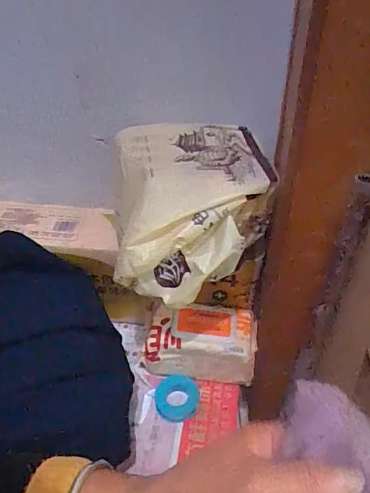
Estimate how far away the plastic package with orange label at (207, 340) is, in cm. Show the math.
Endpoints: (146, 336), (257, 350)
Real size ≈ 17.2 cm
Size in pixels = sqrt((257 - 146)^2 + (350 - 336)^2) = 112 px
Focal length ≈ 440 px
Distance from the camera = focal length * real size / size in pixels = 440 * 17.2 / 112 = 67.6 cm
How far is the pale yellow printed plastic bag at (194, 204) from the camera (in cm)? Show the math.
Endpoints: (185, 123), (185, 306)
Real size ≈ 23.1 cm
Size in pixels = 306 - 123 = 183 px
Distance from the camera = focal length * real size / size in pixels = 440 * 23.1 / 183 = 55.5 cm
